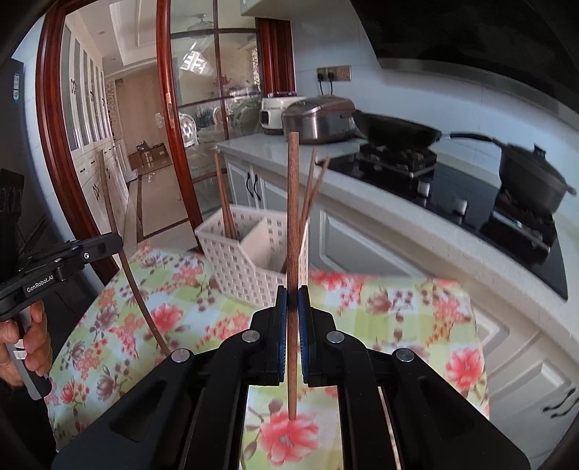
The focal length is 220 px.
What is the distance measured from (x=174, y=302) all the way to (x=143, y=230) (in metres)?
2.14

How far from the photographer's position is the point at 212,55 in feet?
3.16

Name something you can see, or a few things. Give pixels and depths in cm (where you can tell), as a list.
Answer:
- wood-framed glass door [174, 119]
- lidded pot [532, 181]
- white lattice utensil basket [250, 268]: 29.8 cm
- floral cloth [398, 311]: 33.4 cm
- wok [396, 132]: 51.1 cm

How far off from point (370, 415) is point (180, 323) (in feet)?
1.25

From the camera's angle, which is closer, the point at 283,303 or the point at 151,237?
the point at 283,303

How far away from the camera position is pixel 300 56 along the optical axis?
1079mm

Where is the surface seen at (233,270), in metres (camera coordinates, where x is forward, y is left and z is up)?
(0.321, 0.086, -0.046)

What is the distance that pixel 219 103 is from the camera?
1178 millimetres

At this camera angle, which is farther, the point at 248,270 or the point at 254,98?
the point at 254,98

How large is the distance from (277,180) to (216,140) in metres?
0.77

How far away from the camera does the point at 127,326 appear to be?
32.4 cm

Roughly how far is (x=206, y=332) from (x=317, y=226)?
0.49m

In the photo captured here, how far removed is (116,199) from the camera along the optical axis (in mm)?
1986

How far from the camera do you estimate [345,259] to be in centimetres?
65.9

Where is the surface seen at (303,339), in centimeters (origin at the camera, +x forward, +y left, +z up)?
(8.2, -0.5, -4.0)

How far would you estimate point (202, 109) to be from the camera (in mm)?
1131

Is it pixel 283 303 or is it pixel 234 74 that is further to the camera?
pixel 234 74

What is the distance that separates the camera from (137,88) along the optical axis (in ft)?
11.13
